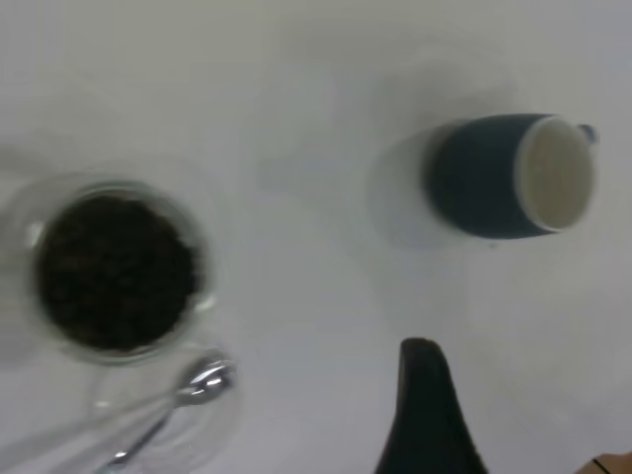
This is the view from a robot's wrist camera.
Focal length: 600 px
Query: Which is nearer to us in this shot, point (511, 396) or point (494, 168)?
Result: Point (494, 168)
Query: Point (133, 413) or point (590, 61): which one is nearer the camera?
Result: Point (133, 413)
Query: Point (372, 171) — depth in centimeters?
Result: 45.5 centimetres
Query: When you look at this picture and think about how far things are from the camera, which would you say is nearer, point (150, 393) or point (512, 444)?
Result: Point (150, 393)
